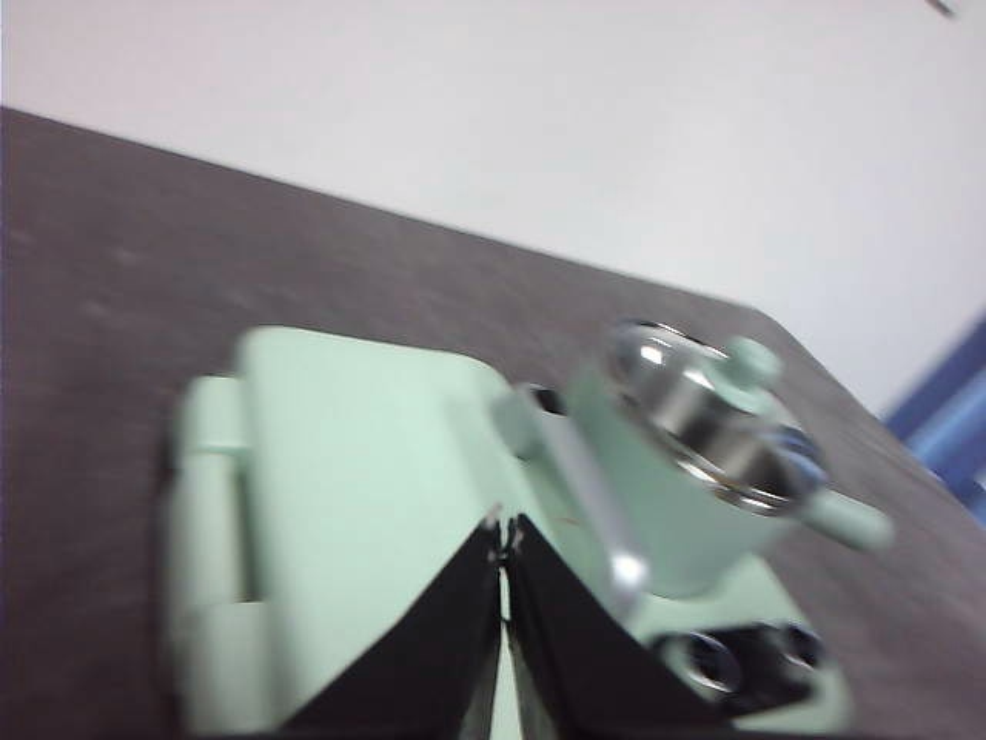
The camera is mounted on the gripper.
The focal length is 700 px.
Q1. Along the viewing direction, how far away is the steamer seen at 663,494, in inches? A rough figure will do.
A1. The steamer seen at 663,494 sits about 14 in away.

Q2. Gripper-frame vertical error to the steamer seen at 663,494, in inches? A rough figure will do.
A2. Move 5 in down.

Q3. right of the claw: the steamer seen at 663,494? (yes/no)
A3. yes

